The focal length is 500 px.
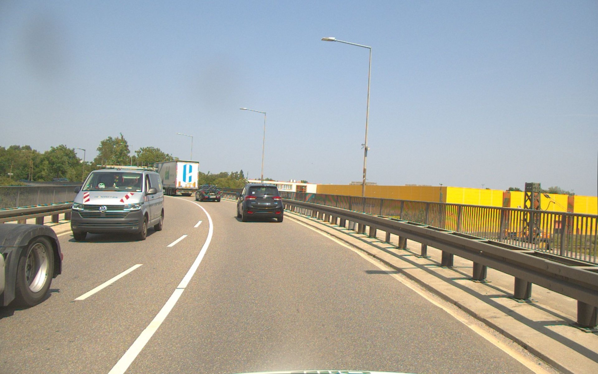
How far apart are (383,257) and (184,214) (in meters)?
16.9

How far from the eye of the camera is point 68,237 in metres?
7.12

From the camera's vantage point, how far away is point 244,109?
50078 millimetres

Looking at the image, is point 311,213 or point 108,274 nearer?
point 108,274

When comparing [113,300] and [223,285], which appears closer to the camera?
[113,300]

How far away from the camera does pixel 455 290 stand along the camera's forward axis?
6921mm

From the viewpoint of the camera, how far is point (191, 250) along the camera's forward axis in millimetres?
11536

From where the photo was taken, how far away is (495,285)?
712cm

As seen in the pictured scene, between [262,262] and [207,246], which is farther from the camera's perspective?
[207,246]

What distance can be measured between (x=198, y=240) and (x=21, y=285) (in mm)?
7937

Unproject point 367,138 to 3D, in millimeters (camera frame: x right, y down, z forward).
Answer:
(3342, -2240, 26221)

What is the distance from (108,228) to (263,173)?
37.4m

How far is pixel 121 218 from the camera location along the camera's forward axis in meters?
13.7

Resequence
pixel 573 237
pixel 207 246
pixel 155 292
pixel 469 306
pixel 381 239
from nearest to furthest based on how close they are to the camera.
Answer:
pixel 469 306 < pixel 155 292 < pixel 573 237 < pixel 207 246 < pixel 381 239

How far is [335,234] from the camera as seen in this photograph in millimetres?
15781

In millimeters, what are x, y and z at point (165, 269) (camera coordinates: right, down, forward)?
(-2449, 1442, 8895)

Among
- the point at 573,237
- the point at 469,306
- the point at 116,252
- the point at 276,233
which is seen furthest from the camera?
the point at 276,233

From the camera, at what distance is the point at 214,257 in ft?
34.2

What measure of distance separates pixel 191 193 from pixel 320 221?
39768 mm

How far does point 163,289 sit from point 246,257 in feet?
11.6

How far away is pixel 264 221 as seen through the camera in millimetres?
21772

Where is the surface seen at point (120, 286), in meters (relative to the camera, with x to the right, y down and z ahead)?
(-2.68, 1.42, 7.35)

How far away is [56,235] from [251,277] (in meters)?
2.96
